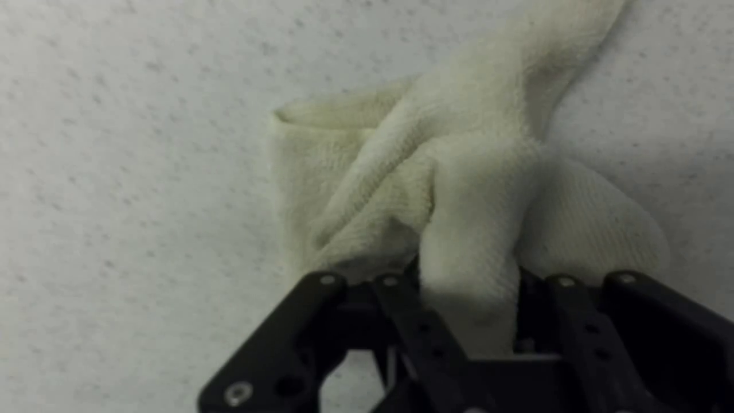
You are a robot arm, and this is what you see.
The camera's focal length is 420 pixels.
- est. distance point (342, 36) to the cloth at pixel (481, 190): 2.8 inches.
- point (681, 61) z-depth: 5.8 inches.
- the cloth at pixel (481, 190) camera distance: 5.0 inches.
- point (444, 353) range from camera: 3.5 inches.
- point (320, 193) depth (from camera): 5.9 inches.
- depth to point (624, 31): 5.7 inches.
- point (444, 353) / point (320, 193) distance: 3.1 inches.
